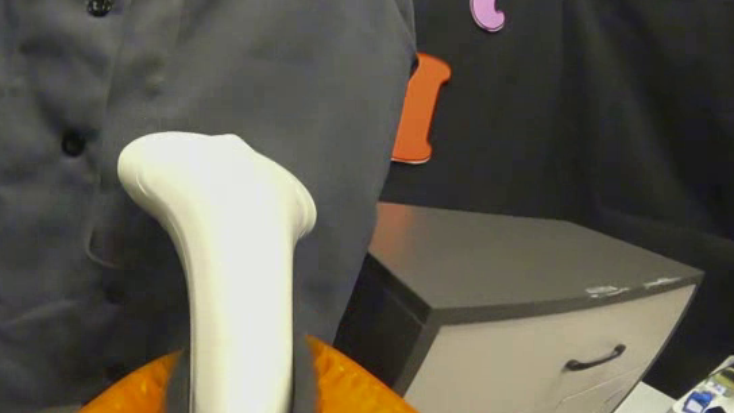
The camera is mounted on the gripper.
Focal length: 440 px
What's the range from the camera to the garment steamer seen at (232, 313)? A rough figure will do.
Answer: ~12 cm
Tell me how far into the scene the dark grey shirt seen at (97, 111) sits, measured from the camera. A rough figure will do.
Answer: ~21 cm
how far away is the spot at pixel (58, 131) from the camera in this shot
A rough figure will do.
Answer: ~21 cm
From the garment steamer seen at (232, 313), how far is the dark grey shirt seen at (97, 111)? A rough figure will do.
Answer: ~18 cm
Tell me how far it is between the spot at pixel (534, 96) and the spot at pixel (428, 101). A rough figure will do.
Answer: ~46 cm
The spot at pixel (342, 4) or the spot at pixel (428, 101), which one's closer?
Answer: the spot at pixel (342, 4)
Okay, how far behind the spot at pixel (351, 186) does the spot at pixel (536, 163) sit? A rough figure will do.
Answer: ~117 cm
